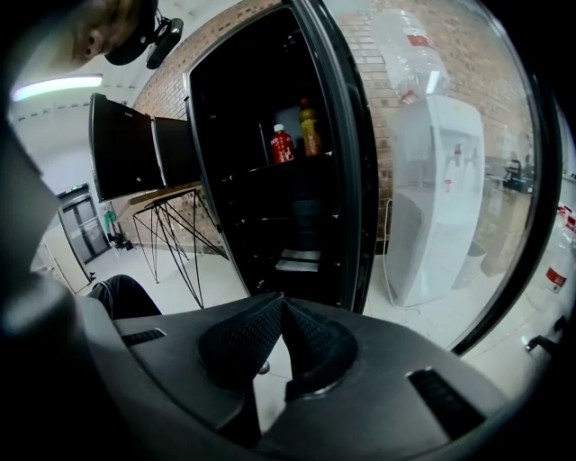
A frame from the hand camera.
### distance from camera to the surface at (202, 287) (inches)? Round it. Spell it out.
thirty-eight inches

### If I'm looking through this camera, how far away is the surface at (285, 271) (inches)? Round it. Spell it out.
twenty-three inches

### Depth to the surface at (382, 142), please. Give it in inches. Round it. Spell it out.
twenty-five inches

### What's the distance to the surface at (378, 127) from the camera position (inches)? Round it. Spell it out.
twenty-four inches

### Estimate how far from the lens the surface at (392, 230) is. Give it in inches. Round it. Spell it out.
twenty-five inches

